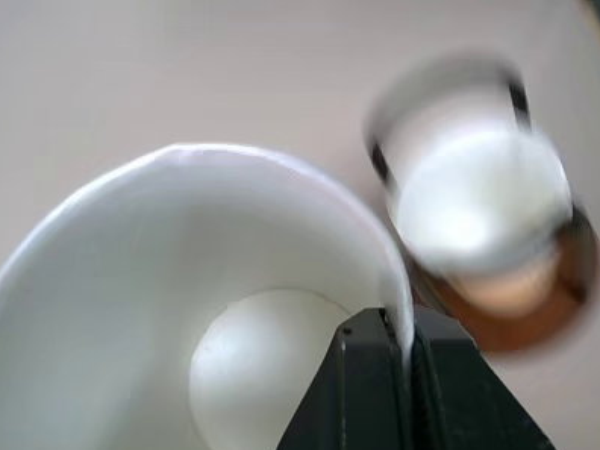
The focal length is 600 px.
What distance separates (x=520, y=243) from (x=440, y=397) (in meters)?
0.191

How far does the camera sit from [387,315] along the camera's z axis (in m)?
0.086

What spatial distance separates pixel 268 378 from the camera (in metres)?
0.143

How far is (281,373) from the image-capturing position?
0.465ft

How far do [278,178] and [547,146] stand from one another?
188 millimetres

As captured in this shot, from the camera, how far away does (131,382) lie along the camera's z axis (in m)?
0.130

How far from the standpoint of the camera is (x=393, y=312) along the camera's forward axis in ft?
0.277

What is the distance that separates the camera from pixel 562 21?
371 millimetres

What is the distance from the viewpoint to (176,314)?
13.9cm

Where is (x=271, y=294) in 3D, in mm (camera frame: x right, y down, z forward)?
(-7, 17, 147)

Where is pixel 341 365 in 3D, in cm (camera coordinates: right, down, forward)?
(0.5, 1.7, 7.2)

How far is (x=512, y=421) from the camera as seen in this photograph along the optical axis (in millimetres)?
63

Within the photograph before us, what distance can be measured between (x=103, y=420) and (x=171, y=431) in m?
0.025

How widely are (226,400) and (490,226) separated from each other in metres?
0.145

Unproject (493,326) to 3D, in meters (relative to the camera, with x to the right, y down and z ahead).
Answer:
(0.102, 0.054, 0.309)

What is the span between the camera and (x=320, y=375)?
0.072m
